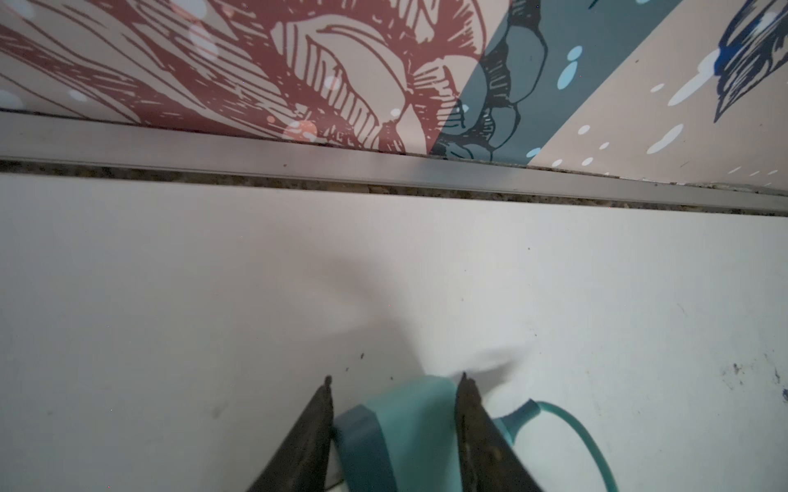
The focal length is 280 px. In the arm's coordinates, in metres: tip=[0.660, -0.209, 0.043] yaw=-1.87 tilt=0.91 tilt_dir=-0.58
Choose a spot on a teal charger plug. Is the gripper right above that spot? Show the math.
Teal charger plug: at (409, 430)
Spot straight below the gripper: (390, 400)
Error right in the picture ~ 0.006 m
Error up in the picture ~ -0.009 m
Picture right, in the arm's axes = (cos(yaw), sin(yaw)) = (cos(-1.87), sin(-1.87)) = (-0.295, -0.956)
Picture up, in the arm's axes = (-sin(yaw), cos(yaw)) = (0.956, -0.295)
Move = error right * picture right + error up * picture up = 0.006 * (-0.295, -0.956) + (-0.009) * (0.956, -0.295) = (-0.010, -0.003) m
New position = tip + move = (0.660, -0.209) + (-0.010, -0.003) = (0.650, -0.212) m
Length of the move = sqrt((-0.010)**2 + (-0.003)**2) = 0.010 m
Lined up (within 0.02 m)? 0.010 < 0.02, so yes
